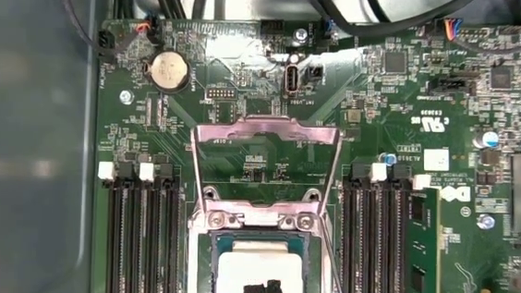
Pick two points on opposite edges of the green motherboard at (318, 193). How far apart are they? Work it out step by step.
Physical size ≈ 22.4 cm
Opposite edges: (94, 192), (512, 194)
Size in the image = sqrt((512 - 94)^2 + (194 - 192)^2) = 418 px
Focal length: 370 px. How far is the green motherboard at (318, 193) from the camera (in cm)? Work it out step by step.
Distance from the camera = focal length * physical size / size in the image = 370 * 22.4 / 418 = 19.8 cm
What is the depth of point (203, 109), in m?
0.20
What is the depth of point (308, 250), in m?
0.19
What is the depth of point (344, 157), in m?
0.20
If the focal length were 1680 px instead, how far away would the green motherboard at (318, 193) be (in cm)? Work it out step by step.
Distance from the camera = focal length * physical size / size in the image = 1680 * 22.4 / 418 = 90.0 cm
